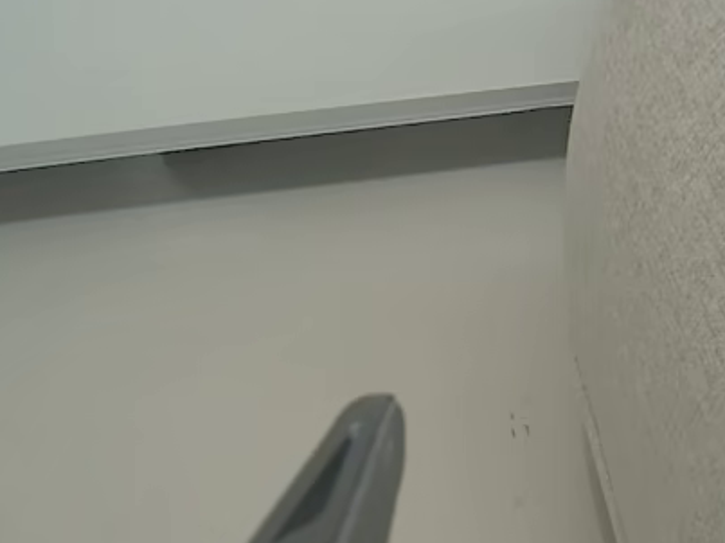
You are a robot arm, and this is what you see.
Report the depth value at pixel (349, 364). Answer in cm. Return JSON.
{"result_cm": 62.3}
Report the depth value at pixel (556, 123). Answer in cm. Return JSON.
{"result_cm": 79.4}
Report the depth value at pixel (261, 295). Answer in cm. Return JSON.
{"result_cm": 68.7}
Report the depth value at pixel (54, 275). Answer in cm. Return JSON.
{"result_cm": 74.0}
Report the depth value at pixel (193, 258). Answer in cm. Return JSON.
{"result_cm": 73.0}
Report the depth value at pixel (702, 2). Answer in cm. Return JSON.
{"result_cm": 26.0}
